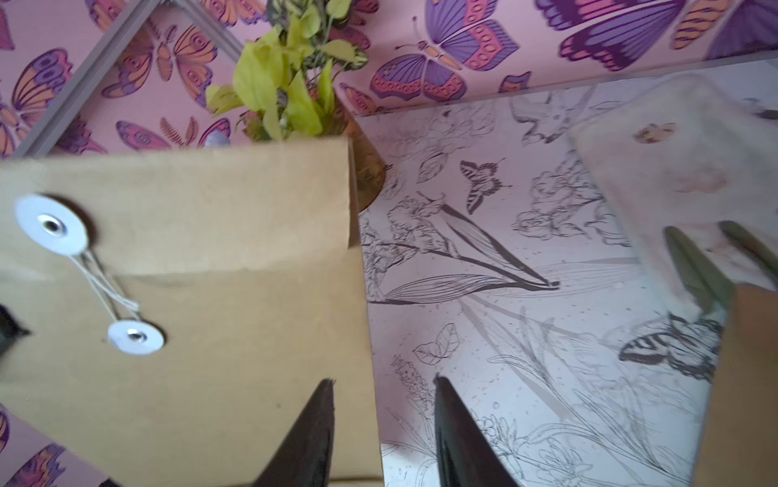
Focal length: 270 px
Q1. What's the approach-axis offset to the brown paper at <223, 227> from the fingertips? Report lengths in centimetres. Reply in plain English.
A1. 3.2 cm more.

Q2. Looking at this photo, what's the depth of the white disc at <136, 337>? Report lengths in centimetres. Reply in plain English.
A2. Depth: 13.9 cm.

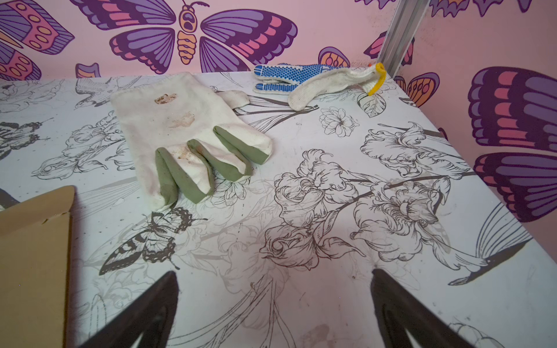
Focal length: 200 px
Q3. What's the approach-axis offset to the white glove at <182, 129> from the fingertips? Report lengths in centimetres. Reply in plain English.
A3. 19.6 cm more.

